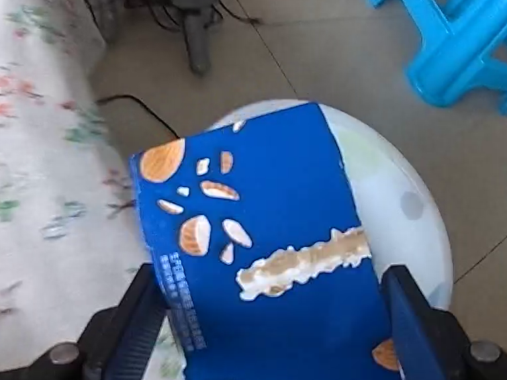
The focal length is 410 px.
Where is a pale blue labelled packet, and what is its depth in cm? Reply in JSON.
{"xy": [255, 239], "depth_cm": 10.7}
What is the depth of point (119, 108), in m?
0.574
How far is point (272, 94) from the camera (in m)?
0.689
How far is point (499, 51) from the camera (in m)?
1.014
